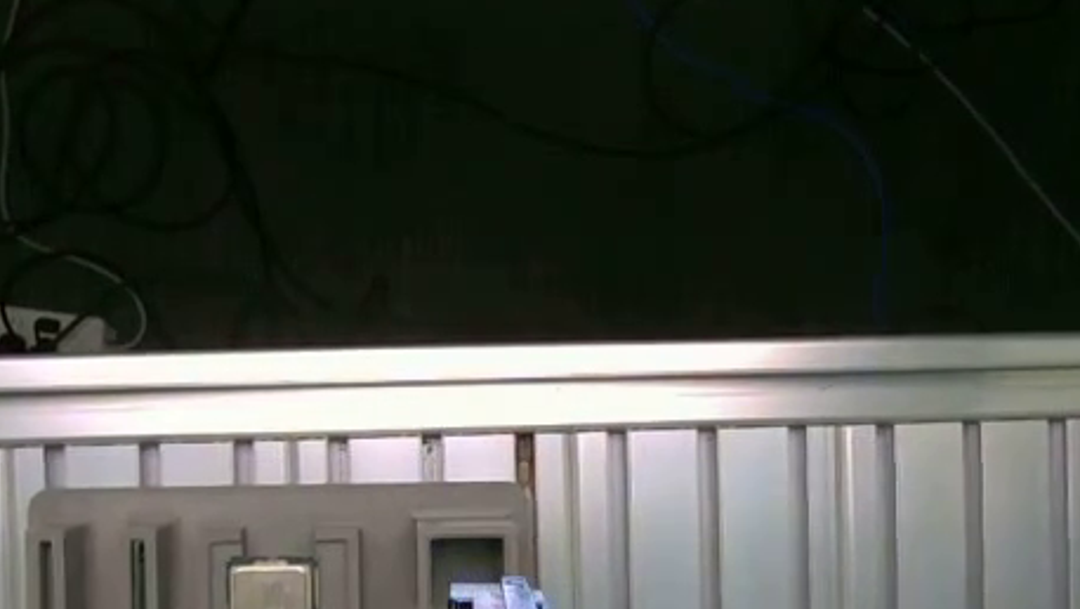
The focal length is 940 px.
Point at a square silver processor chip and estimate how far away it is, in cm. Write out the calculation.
Location: (270, 591)
Opposite edges: (229, 603), (317, 603)
Apparent size = 317 - 229 = 88 px
Physical size ~ 3.5 cm
Distance = focal length * physical size / apparent size = 940 * 3.5 / 88 = 37.4 cm
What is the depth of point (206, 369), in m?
0.40
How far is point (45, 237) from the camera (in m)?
1.22
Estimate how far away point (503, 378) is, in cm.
40.2
